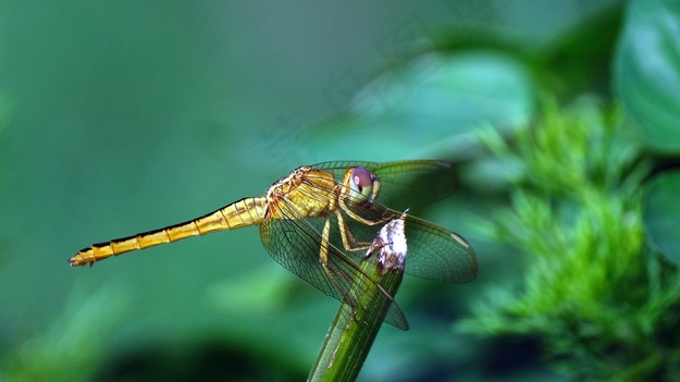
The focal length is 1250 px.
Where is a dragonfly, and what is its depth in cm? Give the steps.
Position in the image: (333, 229)
Endpoints: (69, 261), (464, 238)
Span in pixels = √((464 − 69)² + (261 − 238)²) = 396 px
True span ≈ 5.0 cm
Depth = focal length × true span / span in pixels = 1250 × 5.0 / 396 = 15.8 cm
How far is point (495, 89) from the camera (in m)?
0.168
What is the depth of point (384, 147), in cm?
16.6
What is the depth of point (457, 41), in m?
0.181
